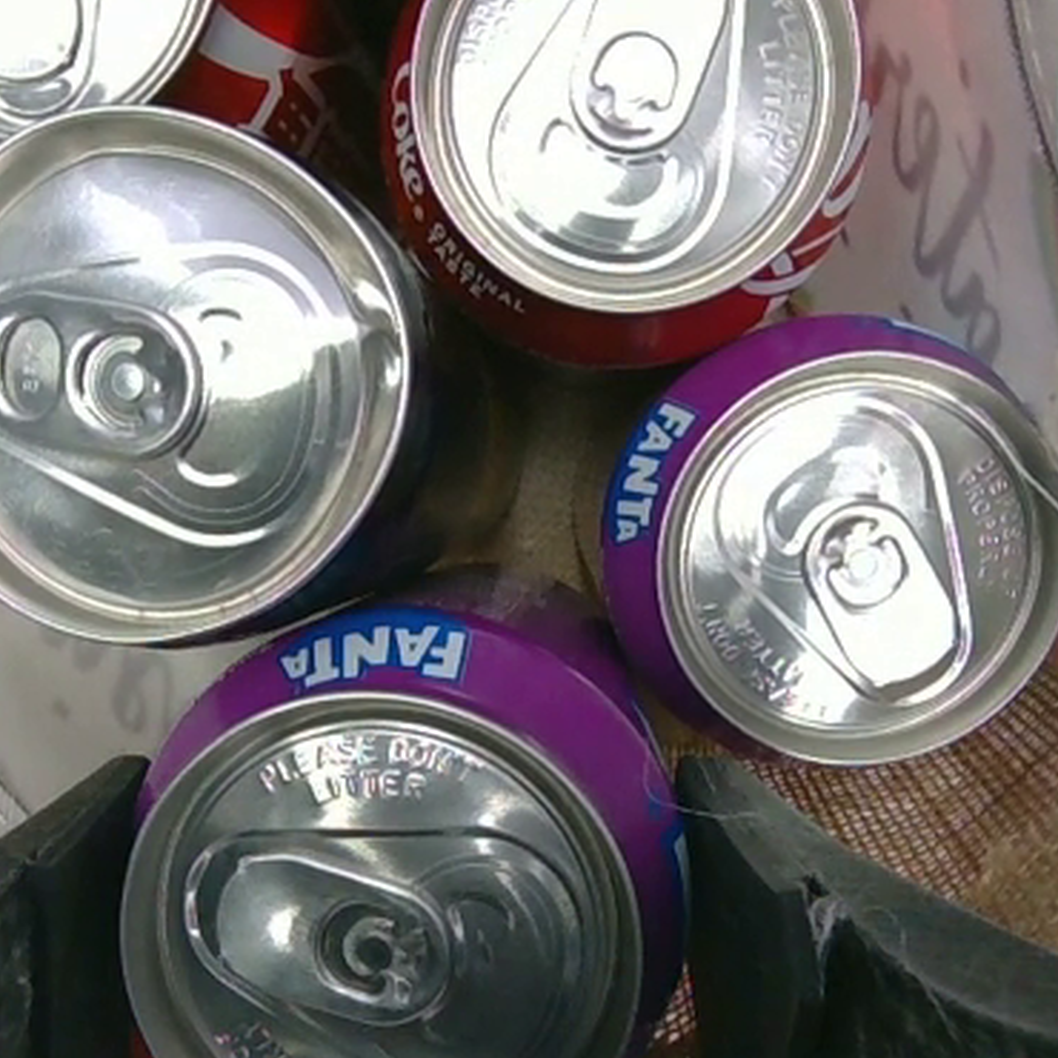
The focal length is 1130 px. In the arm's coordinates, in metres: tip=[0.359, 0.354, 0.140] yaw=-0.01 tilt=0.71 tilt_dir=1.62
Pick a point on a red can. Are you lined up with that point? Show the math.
Red can: pixel (633, 118)
Spot straight below the gripper: (420, 775)
Offset right in the image ≈ 0.027 m
Offset up in the image ≈ 0.081 m
Image right, in the arm's axes = (cos(yaw), sin(yaw)) = (cos(-0.01), sin(-0.01)) = (1.000, -0.010)
Image up, in the arm's axes = (-sin(yaw), cos(yaw)) = (0.010, 1.000)
Move = offset right * image right + offset up * image up = 0.027 * (1.000, -0.010) + 0.081 * (0.010, 1.000) = (0.028, 0.081) m
New position = tip + move = (0.359, 0.354) + (0.028, 0.081) = (0.387, 0.435) m
Distance to move = sqrt(0.028^2 + 0.081^2) = 0.086 m
Lined up (within 0.02 m)? 0.086 >= 0.02, so no
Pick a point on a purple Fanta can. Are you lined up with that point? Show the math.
Purple Fanta can: pixel (381, 1005)
Spot straight below the gripper: (420, 775)
Offset right in the image ≈ 0.000 m
Offset up in the image ≈ -0.009 m
Image right, in the arm's axes = (cos(yaw), sin(yaw)) = (cos(-0.01), sin(-0.01)) = (1.000, -0.010)
Image up, in the arm's axes = (-sin(yaw), cos(yaw)) = (0.010, 1.000)
Move = offset right * image right + offset up * image up = 0.000 * (1.000, -0.010) + (-0.009) * (0.010, 1.000) = (0.000, -0.009) m
New position = tip + move = (0.359, 0.354) + (0.000, -0.009) = (0.359, 0.345) m
Distance to move = sqrt(0.000^2 + (-0.009)^2) = 0.009 m
Lined up (within 0.02 m)? 0.009 < 0.02, so yes
